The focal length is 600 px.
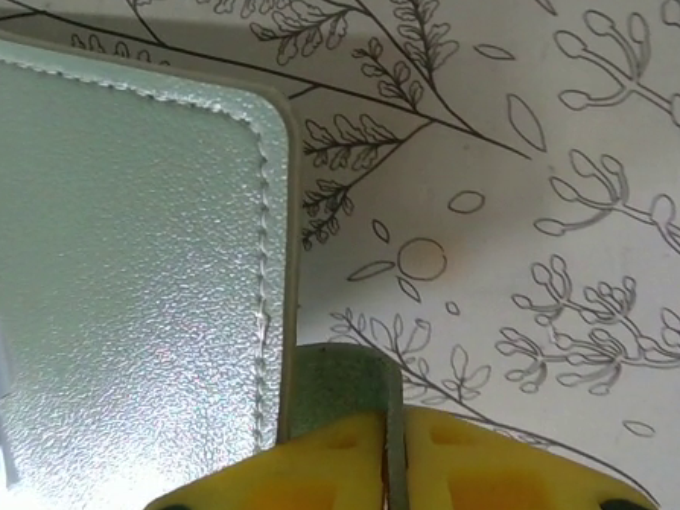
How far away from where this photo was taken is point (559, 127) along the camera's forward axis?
9.7cm

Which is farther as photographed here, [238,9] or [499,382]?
[499,382]

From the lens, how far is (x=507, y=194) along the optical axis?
10.3 cm

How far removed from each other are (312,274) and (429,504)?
0.06m

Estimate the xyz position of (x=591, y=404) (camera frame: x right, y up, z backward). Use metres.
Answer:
(0.051, -0.030, -0.120)

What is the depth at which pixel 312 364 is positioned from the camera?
9.5cm

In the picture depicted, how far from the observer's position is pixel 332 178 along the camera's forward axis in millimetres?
106

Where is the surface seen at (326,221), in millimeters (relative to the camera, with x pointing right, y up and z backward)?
(-2, 6, -110)

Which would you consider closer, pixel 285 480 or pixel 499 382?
pixel 285 480

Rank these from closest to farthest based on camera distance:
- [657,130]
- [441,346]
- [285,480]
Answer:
[285,480] → [657,130] → [441,346]

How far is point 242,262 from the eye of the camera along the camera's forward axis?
0.277 feet

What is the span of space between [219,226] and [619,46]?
69 millimetres

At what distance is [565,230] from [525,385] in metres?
0.03

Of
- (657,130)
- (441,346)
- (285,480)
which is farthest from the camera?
(441,346)

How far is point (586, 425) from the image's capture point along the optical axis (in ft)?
0.40

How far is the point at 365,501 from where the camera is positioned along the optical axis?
0.07 meters

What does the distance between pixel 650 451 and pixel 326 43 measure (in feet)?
0.35

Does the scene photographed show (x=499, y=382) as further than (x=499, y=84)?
Yes

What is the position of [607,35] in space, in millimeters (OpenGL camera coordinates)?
(43, 35, -90)

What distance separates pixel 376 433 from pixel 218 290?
3.0 cm

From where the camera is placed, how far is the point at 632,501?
62 mm

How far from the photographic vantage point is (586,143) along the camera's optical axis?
98 mm

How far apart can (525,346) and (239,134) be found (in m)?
0.07
